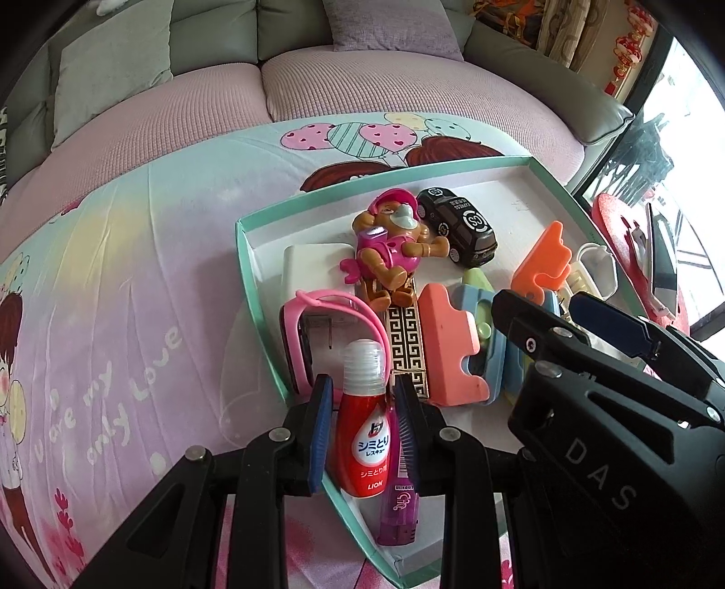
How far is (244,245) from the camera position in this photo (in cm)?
15.5

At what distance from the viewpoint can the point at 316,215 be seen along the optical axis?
182 millimetres

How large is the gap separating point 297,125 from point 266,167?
90 mm

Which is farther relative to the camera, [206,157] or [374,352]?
[206,157]

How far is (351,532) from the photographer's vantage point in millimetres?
94

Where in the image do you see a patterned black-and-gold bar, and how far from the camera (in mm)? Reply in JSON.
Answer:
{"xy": [406, 335], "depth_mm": 146}

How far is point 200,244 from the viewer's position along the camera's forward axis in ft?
0.58

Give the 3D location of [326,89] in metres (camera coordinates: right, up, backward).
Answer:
(-0.054, 0.349, -0.330)

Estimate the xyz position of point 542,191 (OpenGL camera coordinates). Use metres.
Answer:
(0.189, 0.126, -0.226)

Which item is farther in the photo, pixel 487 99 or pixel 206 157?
pixel 487 99

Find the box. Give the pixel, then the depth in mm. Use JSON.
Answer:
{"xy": [254, 290], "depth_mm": 142}

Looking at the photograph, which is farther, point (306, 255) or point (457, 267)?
point (457, 267)

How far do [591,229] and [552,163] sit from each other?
1.564ft

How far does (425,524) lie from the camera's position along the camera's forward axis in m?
0.12

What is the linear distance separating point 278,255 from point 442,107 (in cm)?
39.8

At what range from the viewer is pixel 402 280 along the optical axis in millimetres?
131

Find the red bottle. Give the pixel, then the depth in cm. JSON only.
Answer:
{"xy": [364, 435], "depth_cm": 11.2}

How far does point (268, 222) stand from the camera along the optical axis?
0.17 m

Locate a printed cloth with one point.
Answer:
[113, 295]

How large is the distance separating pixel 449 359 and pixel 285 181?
186 millimetres

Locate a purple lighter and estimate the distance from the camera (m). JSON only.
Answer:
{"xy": [399, 512], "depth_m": 0.114}

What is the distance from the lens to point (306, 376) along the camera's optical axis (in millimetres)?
124
